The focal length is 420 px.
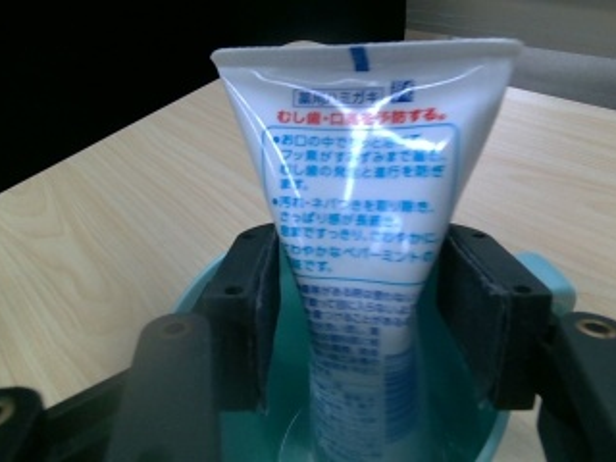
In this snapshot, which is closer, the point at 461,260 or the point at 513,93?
the point at 461,260

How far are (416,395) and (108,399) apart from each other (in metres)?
0.064

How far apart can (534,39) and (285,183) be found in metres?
1.413

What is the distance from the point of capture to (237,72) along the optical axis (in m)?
0.083

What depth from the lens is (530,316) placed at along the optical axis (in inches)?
2.72

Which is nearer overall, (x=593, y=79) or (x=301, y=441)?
(x=301, y=441)

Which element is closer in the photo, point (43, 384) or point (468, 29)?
point (43, 384)

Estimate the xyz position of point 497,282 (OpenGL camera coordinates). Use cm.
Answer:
(3.4, -0.9, -7.3)

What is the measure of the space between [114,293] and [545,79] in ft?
4.612

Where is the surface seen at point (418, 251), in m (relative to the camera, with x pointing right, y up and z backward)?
(0.022, -0.004, -0.081)

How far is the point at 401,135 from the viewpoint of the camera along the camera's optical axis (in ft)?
0.254

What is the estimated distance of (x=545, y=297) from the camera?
0.225 ft

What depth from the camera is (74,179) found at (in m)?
0.377

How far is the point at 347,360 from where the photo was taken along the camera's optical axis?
0.089 metres

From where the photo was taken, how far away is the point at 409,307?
84mm

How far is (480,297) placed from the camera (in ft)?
0.252

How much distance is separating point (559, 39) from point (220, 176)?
1.233m

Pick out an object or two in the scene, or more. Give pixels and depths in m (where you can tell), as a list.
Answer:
- cup (534, 268)
- tube (360, 193): 0.080 m
